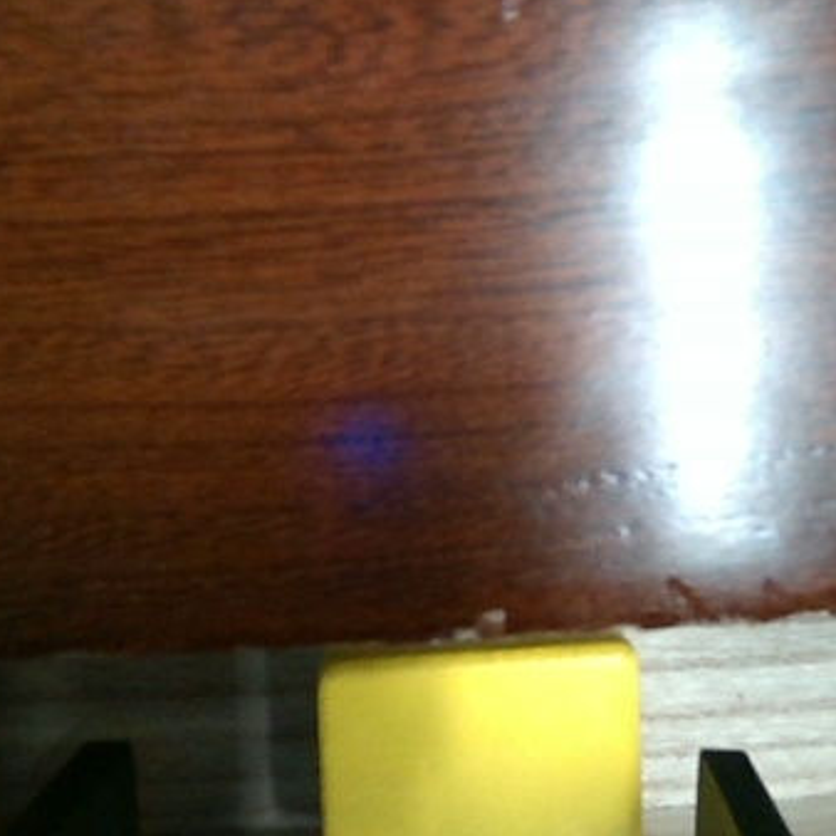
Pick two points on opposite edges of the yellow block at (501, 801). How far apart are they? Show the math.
True size: about 5.1 cm
Endpoints: (322, 812), (641, 793)
Apparent size = sqrt((641 - 322)^2 + (812 - 793)^2) = 320 px
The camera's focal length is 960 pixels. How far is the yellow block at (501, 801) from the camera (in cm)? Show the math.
Distance = focal length * true size / apparent size = 960 * 5.1 / 320 = 15.3 cm
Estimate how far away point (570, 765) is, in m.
0.151
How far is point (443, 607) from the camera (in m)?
0.105
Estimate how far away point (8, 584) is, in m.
0.102
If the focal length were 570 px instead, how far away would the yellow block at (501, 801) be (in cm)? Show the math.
Distance = focal length * true size / apparent size = 570 * 5.1 / 320 = 9.1 cm
